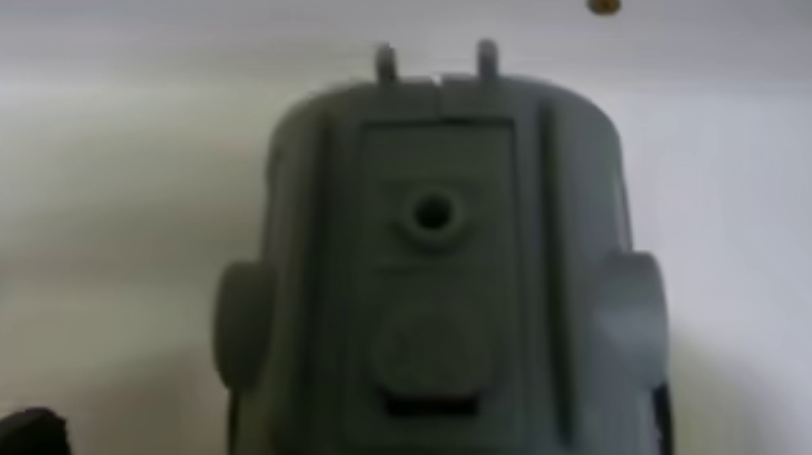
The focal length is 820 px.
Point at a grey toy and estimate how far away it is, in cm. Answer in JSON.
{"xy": [443, 312], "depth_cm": 7.3}
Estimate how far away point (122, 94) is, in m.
0.182
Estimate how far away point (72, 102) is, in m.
0.182
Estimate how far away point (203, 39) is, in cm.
18.8
